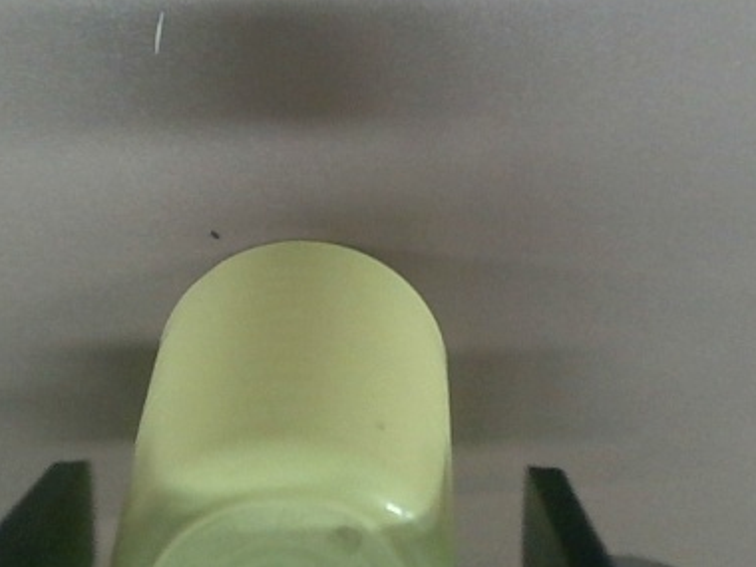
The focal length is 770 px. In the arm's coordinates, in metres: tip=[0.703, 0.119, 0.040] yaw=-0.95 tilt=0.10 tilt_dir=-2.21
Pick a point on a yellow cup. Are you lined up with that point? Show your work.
Yellow cup: pixel (293, 484)
Spot straight below the gripper: (316, 488)
Gap right in the image ≈ -0.002 m
Gap up in the image ≈ 0.028 m
Image right, in the arm's axes = (cos(yaw), sin(yaw)) = (cos(-0.95), sin(-0.95)) = (0.582, -0.813)
Image up, in the arm's axes = (-sin(yaw), cos(yaw)) = (0.813, 0.582)
Move = gap right · image right + gap up · image up = -0.002 · (0.582, -0.813) + 0.028 · (0.813, 0.582) = (0.022, 0.018) m
New position = tip + move = (0.703, 0.119) + (0.022, 0.018) = (0.725, 0.137) m
Distance to move = √(0.022² + 0.018²) = 0.028 m
Lined up (within 0.02 m)? 0.028 ≥ 0.02, so no
